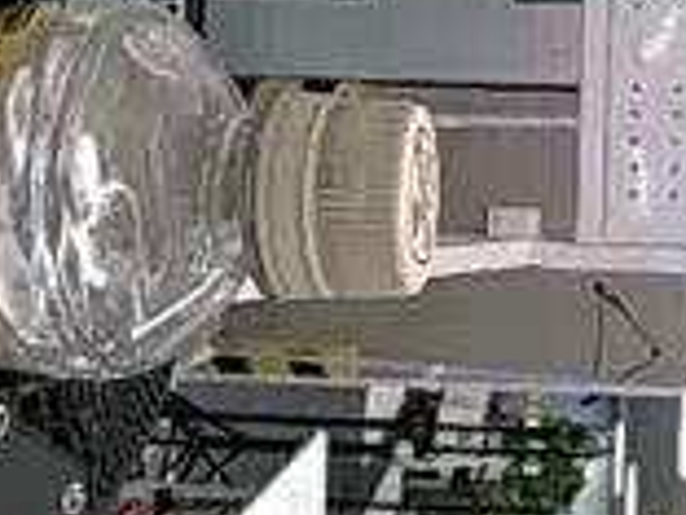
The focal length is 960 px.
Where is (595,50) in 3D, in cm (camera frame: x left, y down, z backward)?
(-14.8, -12.1, -54.0)

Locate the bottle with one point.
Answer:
(85, 209)

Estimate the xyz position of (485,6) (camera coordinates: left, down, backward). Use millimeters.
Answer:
(-335, -589, -2189)

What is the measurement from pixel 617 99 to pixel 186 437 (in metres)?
2.497

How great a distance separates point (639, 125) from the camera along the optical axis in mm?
541

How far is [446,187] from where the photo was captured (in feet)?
7.189

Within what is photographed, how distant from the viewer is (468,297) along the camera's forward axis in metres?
2.195

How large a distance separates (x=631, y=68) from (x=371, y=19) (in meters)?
1.765

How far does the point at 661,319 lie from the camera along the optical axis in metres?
2.083

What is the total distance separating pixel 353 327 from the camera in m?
2.263

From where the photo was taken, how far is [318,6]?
7.428ft

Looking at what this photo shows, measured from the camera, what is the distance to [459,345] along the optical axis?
86.84 inches

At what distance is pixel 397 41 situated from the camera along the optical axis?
2.232 meters
